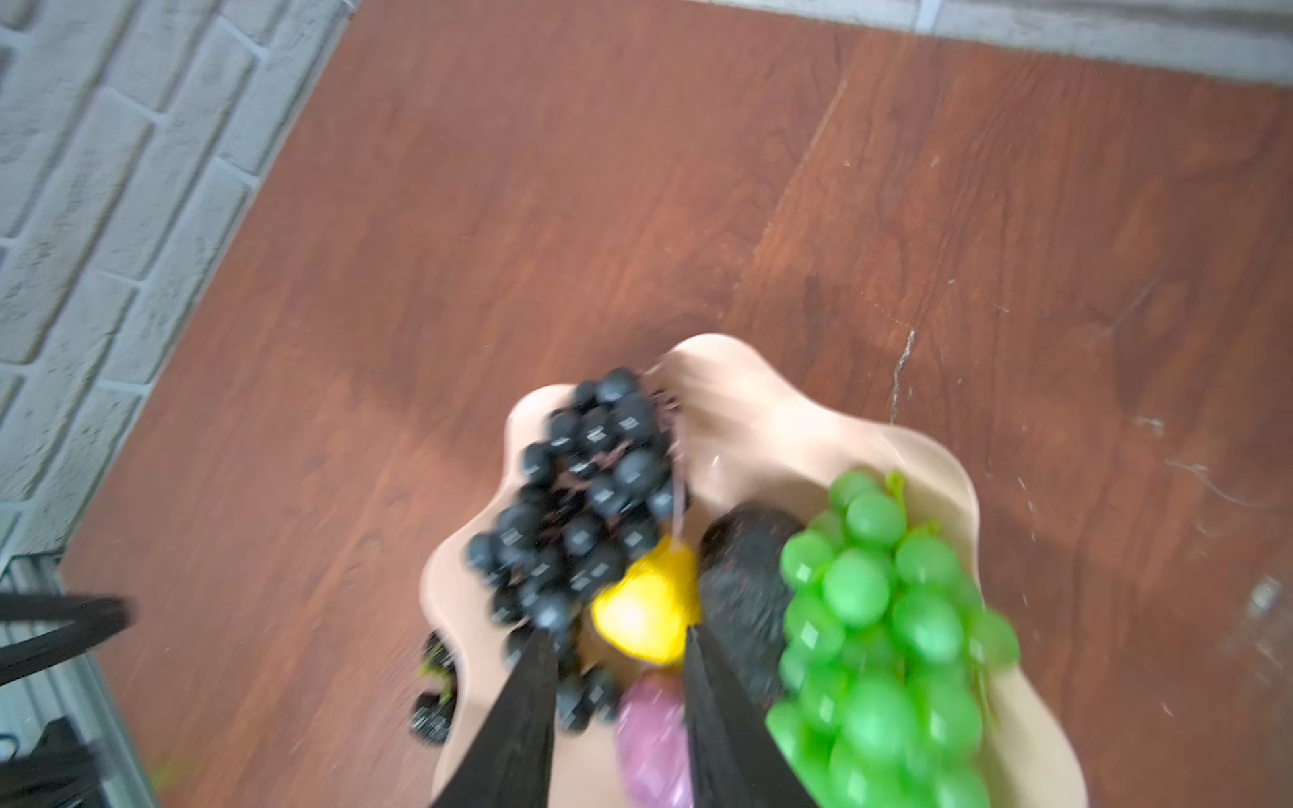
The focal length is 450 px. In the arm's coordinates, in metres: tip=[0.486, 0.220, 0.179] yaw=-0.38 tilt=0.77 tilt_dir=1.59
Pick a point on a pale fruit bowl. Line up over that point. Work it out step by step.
Pale fruit bowl: at (770, 447)
Spot straight below the gripper: (706, 578)
Offset right in the image ≈ 0.028 m
Offset up in the image ≈ 0.053 m
Image right, in the arm's axes = (cos(yaw), sin(yaw)) = (cos(-0.38), sin(-0.38)) = (0.929, -0.371)
Image up, in the arm's axes = (-sin(yaw), cos(yaw)) = (0.371, 0.929)
Move = offset right × image right + offset up × image up = 0.028 × (0.929, -0.371) + 0.053 × (0.371, 0.929) = (0.046, 0.039) m
Goal = tip + move = (0.486, 0.220) + (0.046, 0.039) = (0.532, 0.259) m
Distance to move = √(0.046² + 0.039²) = 0.060 m
Lined up already (within 0.02 m)? 0.060 ≥ 0.02, so no
